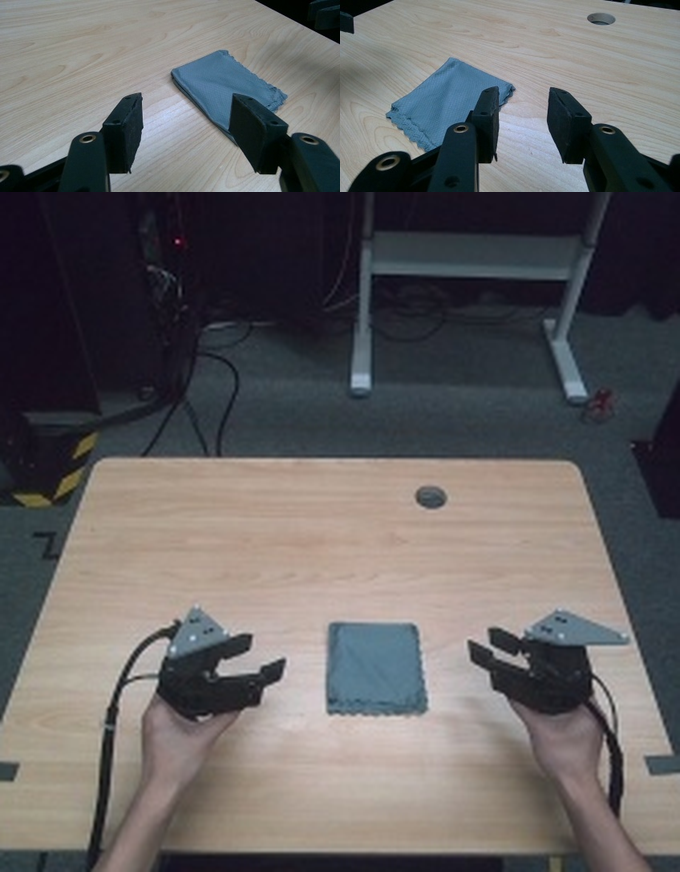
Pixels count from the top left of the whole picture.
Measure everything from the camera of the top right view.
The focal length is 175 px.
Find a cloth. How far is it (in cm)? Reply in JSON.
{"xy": [448, 101], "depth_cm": 22.9}
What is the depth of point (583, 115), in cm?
6.8
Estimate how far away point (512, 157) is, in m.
0.172
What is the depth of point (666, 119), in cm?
18.3
